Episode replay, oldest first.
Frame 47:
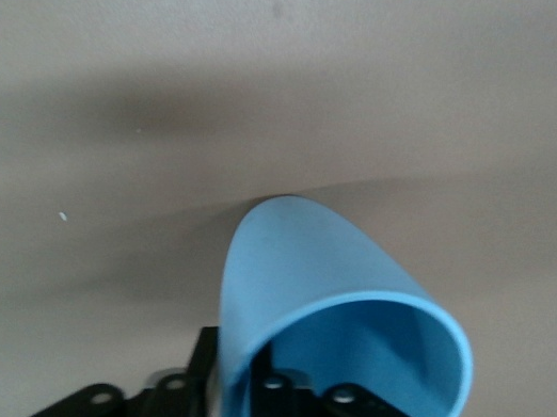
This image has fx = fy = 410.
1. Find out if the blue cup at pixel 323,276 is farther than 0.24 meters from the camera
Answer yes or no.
No.
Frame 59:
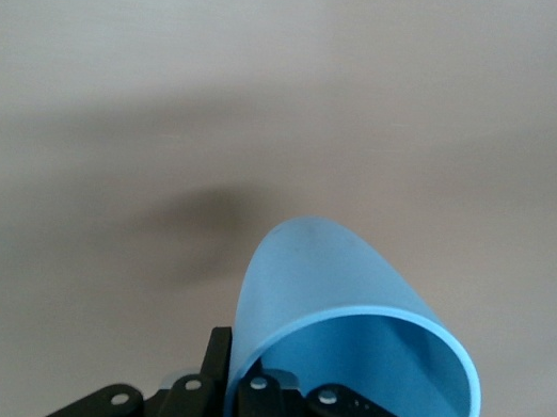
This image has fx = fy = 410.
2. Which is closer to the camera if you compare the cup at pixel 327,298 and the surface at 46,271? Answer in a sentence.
Of the surface at 46,271 and the cup at pixel 327,298, the one nearer the lens is the cup at pixel 327,298.
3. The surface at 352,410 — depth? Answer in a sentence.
The camera sees the surface at 352,410 at a depth of 0.105 meters.
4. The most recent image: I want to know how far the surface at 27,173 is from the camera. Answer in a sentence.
The photo places the surface at 27,173 at a depth of 0.313 meters.
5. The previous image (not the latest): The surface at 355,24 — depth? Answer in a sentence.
The surface at 355,24 sits 0.181 meters from the camera.
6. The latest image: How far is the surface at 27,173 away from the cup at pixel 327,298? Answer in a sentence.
The real-world distance between the surface at 27,173 and the cup at pixel 327,298 is approximately 0.279 meters.
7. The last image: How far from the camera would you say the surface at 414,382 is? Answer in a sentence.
The camera is separated from the surface at 414,382 by 0.174 meters.
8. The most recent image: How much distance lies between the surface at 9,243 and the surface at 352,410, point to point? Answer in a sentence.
Going straight from the surface at 9,243 to the surface at 352,410 covers 0.330 meters.
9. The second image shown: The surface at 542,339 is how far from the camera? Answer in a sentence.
The distance from the camera to the surface at 542,339 comes out to 0.541 meters.
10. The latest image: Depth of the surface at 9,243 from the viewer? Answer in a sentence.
Measured from the camera, the surface at 9,243 is 0.330 meters away.
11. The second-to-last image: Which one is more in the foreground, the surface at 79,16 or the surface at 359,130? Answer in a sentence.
Comparing the surface at 79,16 with the surface at 359,130, the nearer to the camera is the surface at 79,16.
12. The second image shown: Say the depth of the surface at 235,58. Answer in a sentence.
The estimated depth of the surface at 235,58 from the camera is 0.319 meters.
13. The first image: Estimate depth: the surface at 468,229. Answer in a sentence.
The camera depth at the surface at 468,229 is 0.237 meters.
